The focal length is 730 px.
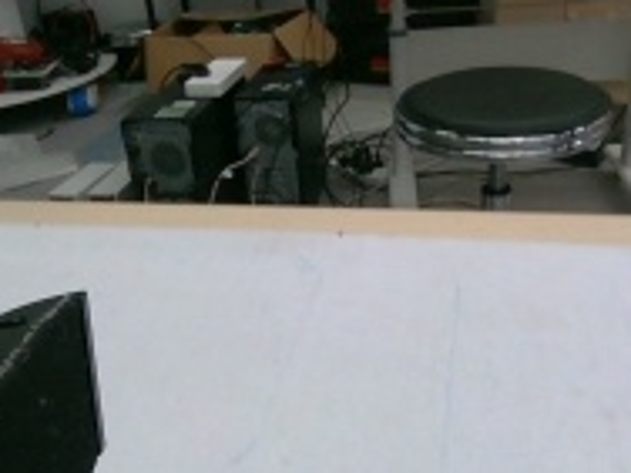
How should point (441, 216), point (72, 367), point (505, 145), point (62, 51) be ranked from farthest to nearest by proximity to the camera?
point (62, 51) > point (505, 145) > point (441, 216) > point (72, 367)

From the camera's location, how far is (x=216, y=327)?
35.1 cm

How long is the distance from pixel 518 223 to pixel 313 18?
2532 millimetres

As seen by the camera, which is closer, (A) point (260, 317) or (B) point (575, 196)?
(A) point (260, 317)

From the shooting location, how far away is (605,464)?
254 millimetres

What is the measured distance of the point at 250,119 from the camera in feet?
5.813

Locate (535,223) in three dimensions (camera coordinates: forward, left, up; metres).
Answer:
(0.439, -0.132, 0.007)

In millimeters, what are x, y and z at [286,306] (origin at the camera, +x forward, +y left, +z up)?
(362, 14, -35)

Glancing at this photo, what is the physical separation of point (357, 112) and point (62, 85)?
114.8 cm

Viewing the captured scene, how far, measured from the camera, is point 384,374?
30.9 centimetres

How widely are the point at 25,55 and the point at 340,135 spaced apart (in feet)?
4.342

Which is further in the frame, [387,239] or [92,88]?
[92,88]

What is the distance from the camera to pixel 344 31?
2930 mm

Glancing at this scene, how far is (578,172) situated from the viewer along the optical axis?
2.059 m

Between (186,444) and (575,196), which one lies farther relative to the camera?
(575,196)

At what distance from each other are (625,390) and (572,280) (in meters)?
0.086

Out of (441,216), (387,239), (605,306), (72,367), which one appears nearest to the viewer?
(72,367)

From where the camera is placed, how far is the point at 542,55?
1.799 m

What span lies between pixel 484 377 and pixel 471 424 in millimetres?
30

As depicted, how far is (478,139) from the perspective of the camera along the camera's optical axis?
40.26 inches

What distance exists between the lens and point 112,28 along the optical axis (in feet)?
11.221

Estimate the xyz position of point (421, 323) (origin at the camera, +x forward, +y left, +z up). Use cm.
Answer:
(34.1, -5.0, -4.1)
